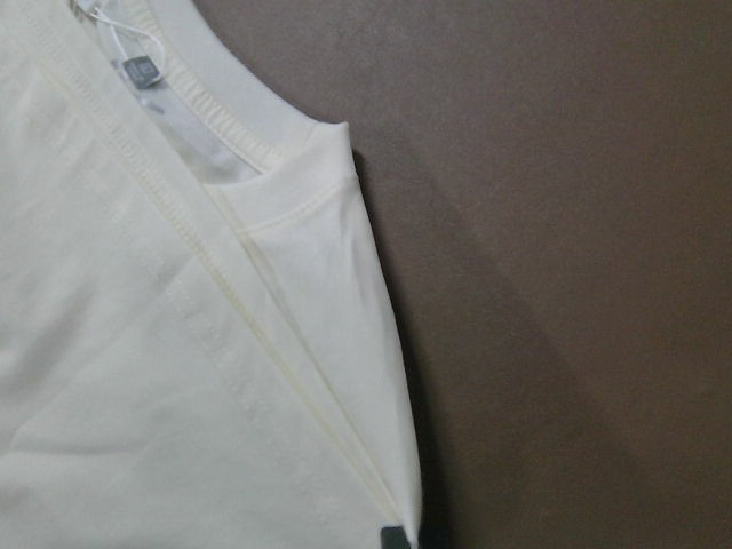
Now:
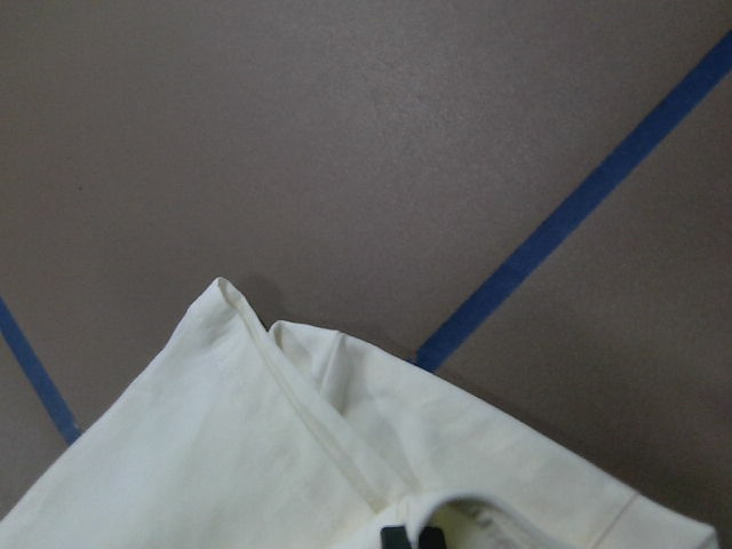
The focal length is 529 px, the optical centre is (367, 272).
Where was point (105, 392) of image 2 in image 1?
out of view
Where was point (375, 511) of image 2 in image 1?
out of view
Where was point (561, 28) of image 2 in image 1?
out of view
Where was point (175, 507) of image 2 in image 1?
out of view
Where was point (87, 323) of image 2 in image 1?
out of view
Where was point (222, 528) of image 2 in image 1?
out of view
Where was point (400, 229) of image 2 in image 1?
out of view
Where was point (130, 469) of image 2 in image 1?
out of view
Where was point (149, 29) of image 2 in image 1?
out of view
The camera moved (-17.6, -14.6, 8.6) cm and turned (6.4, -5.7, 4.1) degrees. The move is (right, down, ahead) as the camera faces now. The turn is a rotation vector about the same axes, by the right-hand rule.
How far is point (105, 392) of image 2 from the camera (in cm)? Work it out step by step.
Match in image 1: out of view, so can't triangulate
Estimated depth ~ 24.1 cm
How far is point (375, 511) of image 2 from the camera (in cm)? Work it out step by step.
Match in image 1: out of view, so can't triangulate
Estimated depth ~ 18.2 cm
